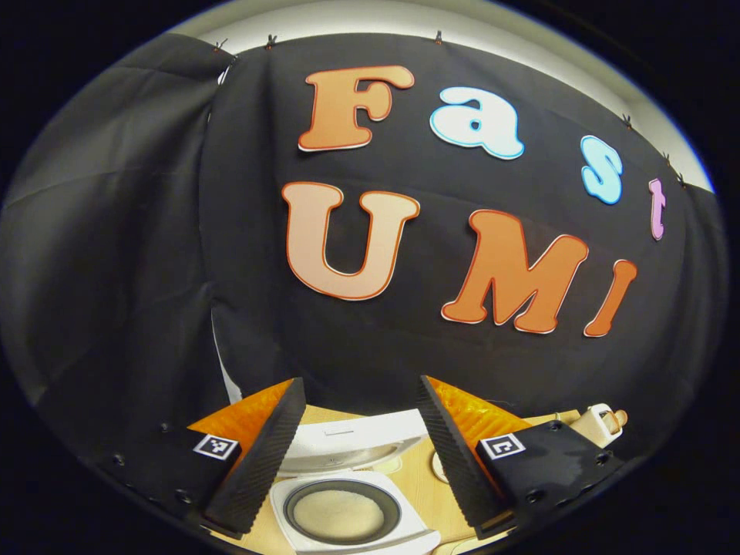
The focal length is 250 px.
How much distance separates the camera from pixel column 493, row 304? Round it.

54 centimeters.

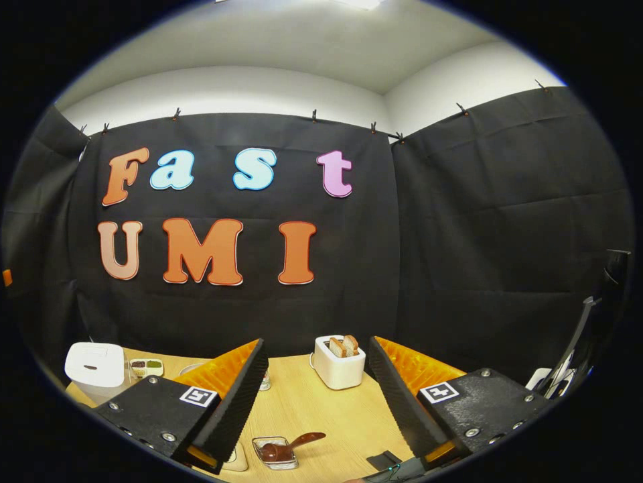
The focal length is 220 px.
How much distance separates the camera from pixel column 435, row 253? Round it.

85 centimeters.

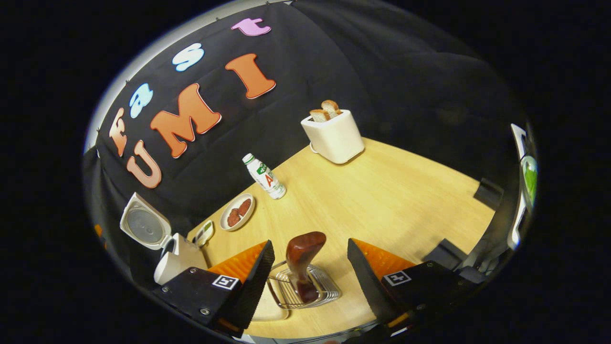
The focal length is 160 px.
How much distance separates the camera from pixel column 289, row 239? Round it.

35 centimeters.

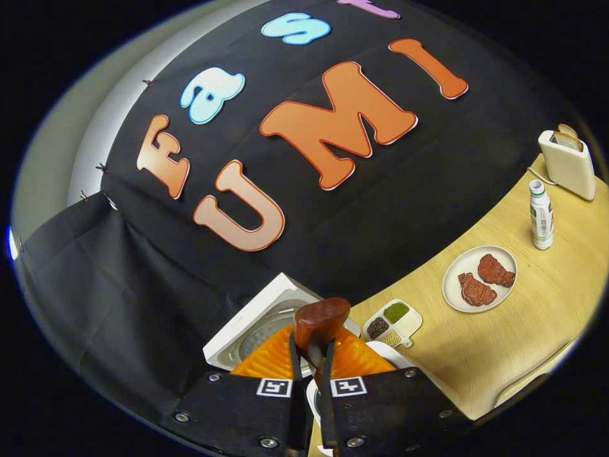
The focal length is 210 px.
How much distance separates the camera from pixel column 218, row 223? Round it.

68 centimeters.

